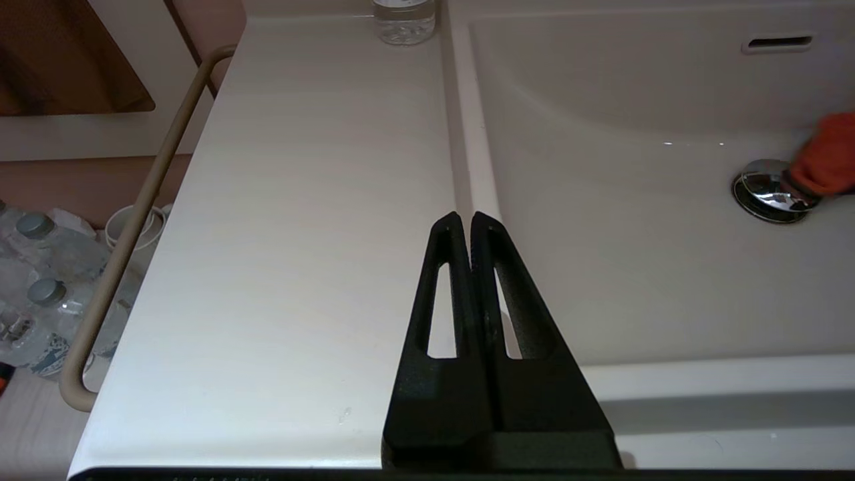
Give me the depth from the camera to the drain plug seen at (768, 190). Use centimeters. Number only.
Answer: 40.9
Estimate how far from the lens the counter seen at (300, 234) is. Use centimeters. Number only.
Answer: 34.0
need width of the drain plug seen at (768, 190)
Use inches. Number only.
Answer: 2.7
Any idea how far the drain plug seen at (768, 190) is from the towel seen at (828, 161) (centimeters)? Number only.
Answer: 5.0
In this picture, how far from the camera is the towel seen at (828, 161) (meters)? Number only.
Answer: 0.389
